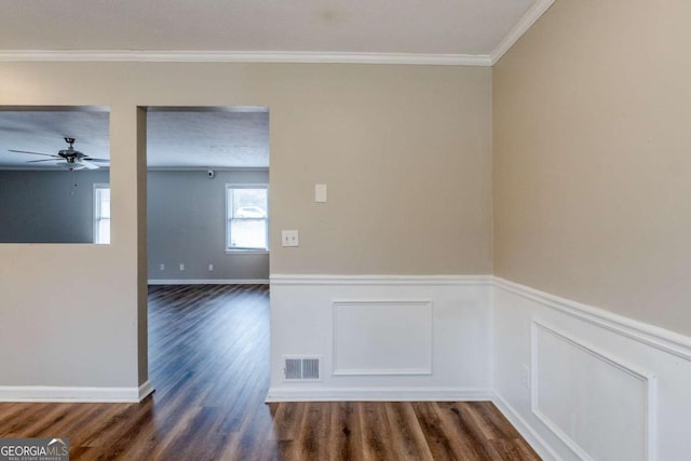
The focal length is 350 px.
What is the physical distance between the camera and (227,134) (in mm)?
4672

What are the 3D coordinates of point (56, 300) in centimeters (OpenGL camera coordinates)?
(-199, -48, -243)

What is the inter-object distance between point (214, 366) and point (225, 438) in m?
1.15

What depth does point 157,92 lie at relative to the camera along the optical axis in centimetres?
242

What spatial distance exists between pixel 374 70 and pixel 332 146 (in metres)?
0.60

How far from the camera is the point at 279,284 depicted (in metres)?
2.45

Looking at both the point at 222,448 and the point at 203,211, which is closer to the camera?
the point at 222,448

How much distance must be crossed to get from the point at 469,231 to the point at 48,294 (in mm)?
2938

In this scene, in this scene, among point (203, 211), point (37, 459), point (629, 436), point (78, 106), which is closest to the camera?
point (629, 436)

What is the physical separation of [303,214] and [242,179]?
542 cm

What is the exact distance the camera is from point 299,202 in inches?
96.0

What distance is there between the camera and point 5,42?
226 cm

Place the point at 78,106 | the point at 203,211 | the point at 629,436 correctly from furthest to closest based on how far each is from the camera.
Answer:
the point at 203,211 → the point at 78,106 → the point at 629,436

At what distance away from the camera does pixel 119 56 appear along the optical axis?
2391 mm

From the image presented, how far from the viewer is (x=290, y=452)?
1878mm

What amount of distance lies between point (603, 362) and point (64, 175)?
9.49 m

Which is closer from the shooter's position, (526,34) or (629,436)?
(629,436)

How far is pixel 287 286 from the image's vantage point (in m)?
2.45

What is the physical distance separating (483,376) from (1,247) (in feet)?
11.3

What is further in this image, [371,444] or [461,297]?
[461,297]

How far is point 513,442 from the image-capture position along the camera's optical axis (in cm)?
198

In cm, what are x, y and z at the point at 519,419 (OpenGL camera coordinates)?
(102, -111, -207)

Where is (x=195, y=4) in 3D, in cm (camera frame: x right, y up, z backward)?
(-79, 119, -187)
